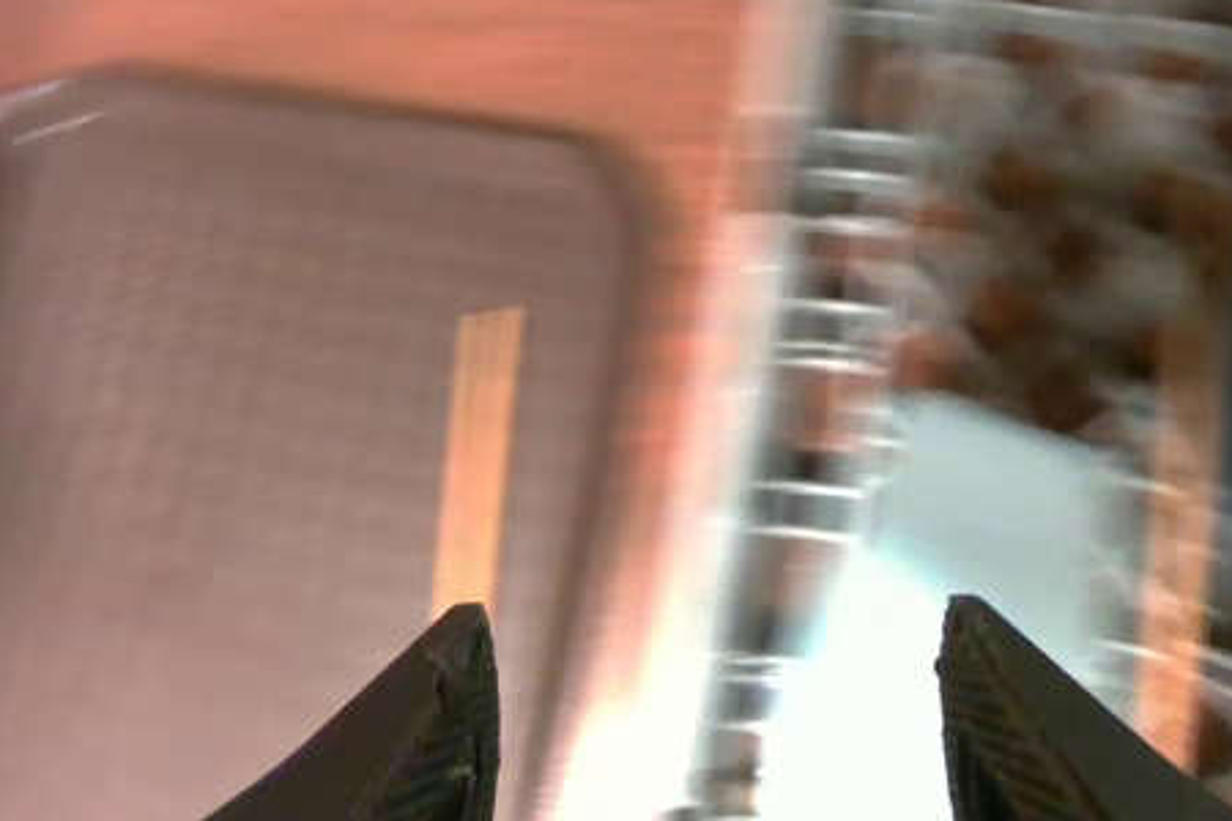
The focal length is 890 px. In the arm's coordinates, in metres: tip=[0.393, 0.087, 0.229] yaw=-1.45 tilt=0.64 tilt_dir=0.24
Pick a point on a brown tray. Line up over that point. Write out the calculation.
Brown tray: pixel (157, 554)
Spot straight below the gripper: (792, 578)
Gap right in the picture ~ -0.248 m
Gap up in the picture ~ 0.005 m
Picture right, in the arm's axes = (cos(yaw), sin(yaw)) = (cos(-1.45), sin(-1.45)) = (0.121, -0.993)
Picture up, in the arm's axes = (-sin(yaw), cos(yaw)) = (0.993, 0.121)
Move = gap right * picture right + gap up * picture up = -0.248 * (0.121, -0.993) + 0.005 * (0.993, 0.121) = (-0.025, 0.247) m
Goal = tip + move = (0.393, 0.087) + (-0.025, 0.247) = (0.368, 0.334) m
Length of the move = sqrt((-0.025)**2 + 0.247**2) = 0.248 m
Lined up already (within 0.02 m)? 0.248 >= 0.02, so no
